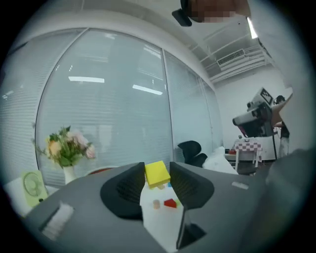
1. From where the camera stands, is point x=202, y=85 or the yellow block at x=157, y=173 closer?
the yellow block at x=157, y=173
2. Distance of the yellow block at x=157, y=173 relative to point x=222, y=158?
698 millimeters
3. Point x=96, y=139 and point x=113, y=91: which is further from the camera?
point x=113, y=91
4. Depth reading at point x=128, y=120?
498 millimeters
